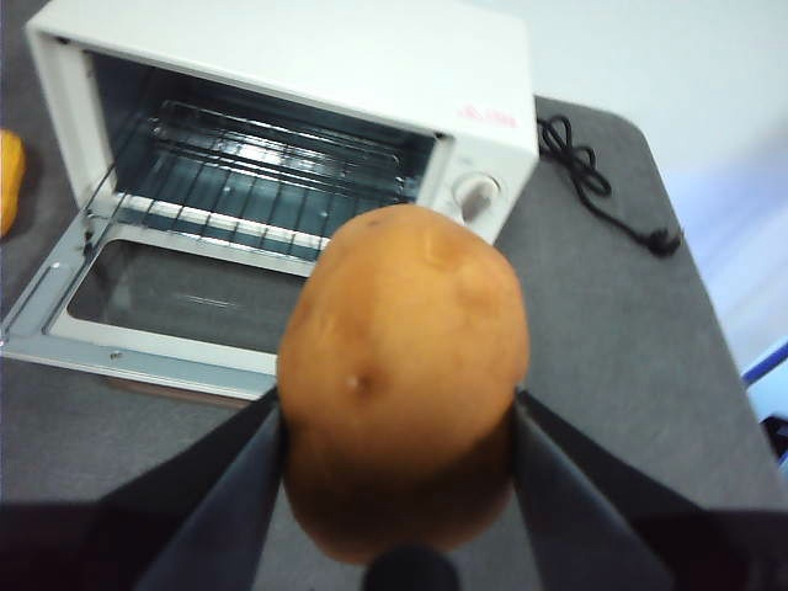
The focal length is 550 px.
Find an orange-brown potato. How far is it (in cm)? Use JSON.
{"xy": [400, 369], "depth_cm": 10.4}
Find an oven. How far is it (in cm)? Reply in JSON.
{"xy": [308, 62], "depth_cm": 40.2}
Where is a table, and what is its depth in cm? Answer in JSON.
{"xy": [615, 369], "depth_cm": 56.2}
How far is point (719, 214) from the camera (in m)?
1.056
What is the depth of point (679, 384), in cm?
56.9
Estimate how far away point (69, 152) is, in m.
0.445
